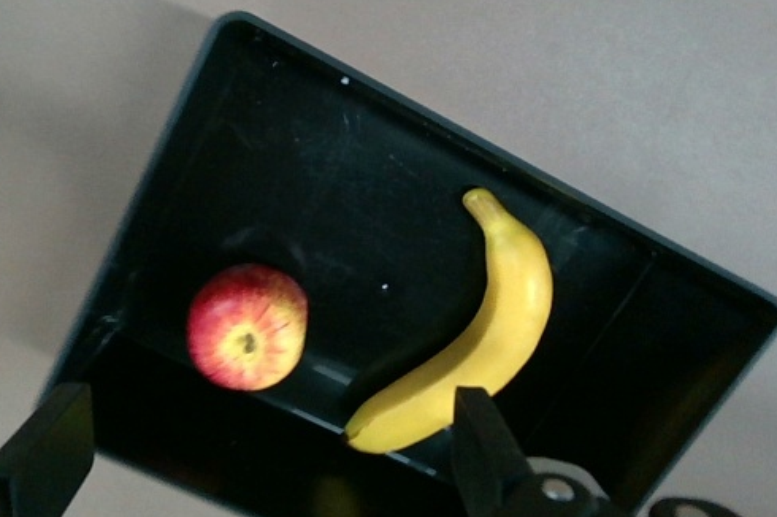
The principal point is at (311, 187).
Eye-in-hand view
1. If the gripper's fingertips are the origin and the axes are the camera's (x right, y up, z backward), what are the banana's coordinates in inches?
(4.9, -0.6, -8.3)
2. Please determine the vector pointing from the gripper's fingertips to the apple, with components in inches along the camera axes (x right, y up, z backward).
(-1.0, -0.7, -7.2)
